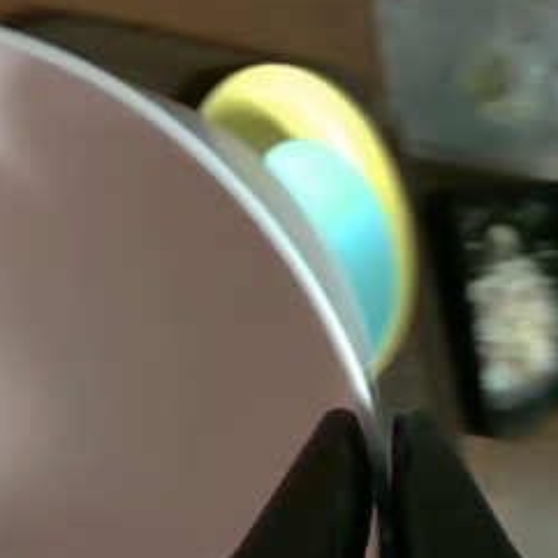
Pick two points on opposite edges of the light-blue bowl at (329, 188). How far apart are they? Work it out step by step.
True size ~ 11.6 cm
Opposite edges: (300, 140), (391, 309)
Size in pixels = sqrt((391 - 300)**2 + (309 - 140)**2) = 192 px
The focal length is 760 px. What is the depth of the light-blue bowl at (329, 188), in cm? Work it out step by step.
Distance from the camera = focal length * true size / size in pixels = 760 * 11.6 / 192 = 45.9 cm
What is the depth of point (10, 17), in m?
0.323
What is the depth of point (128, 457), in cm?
12.1
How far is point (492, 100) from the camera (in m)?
0.609
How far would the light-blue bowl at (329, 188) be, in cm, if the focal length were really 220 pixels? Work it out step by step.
Distance from the camera = focal length * true size / size in pixels = 220 * 11.6 / 192 = 13.3 cm
